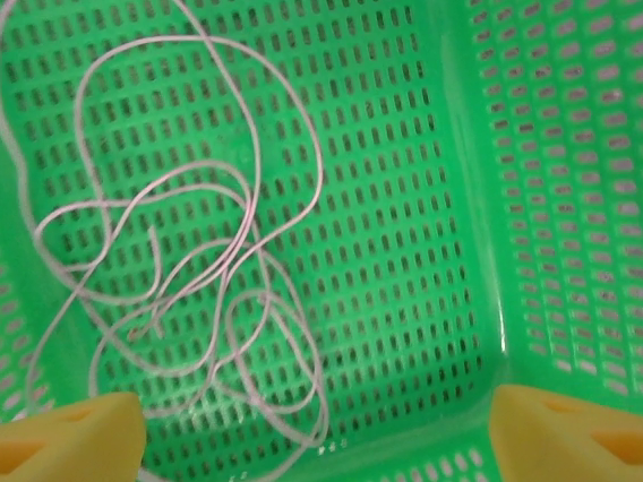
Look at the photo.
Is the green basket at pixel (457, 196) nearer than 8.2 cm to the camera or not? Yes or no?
No
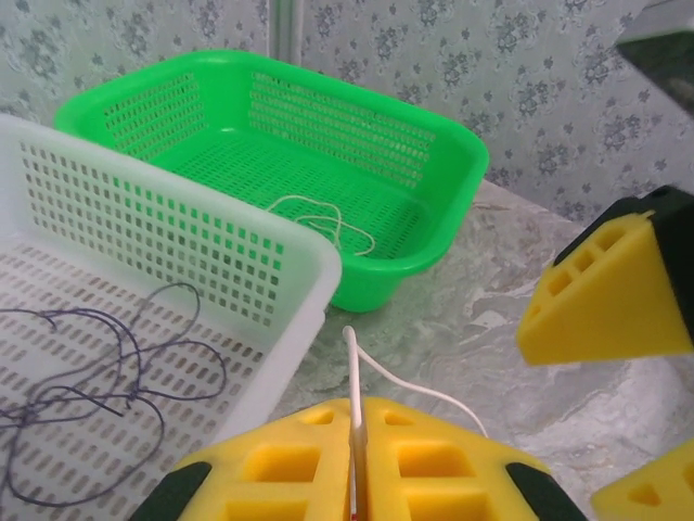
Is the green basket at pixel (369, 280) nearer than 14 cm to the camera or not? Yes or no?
No
